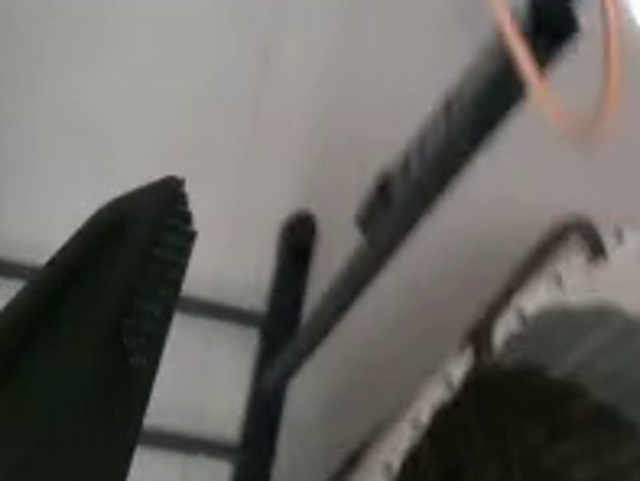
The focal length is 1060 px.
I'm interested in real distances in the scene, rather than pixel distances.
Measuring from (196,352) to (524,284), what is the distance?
20.49 inches

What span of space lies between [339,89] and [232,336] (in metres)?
0.324

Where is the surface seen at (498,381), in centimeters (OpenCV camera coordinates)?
(18.2, 14.1, 105.0)

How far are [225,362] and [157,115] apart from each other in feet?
0.931

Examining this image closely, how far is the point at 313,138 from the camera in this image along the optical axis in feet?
4.042

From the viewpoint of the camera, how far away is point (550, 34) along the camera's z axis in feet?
1.492

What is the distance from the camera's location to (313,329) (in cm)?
88.3

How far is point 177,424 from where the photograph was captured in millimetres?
1099

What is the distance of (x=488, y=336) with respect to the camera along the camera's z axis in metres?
0.699

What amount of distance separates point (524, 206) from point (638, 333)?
0.366 metres

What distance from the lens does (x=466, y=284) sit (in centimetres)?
122.2

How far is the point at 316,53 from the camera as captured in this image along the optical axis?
1.267 metres

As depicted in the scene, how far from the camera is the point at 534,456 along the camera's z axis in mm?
1121

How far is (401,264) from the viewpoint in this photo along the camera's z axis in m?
1.214

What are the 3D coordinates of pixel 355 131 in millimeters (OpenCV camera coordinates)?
(47, -129, 1247)

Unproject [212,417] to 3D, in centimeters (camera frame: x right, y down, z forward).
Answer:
(-10.2, 17.8, 110.6)
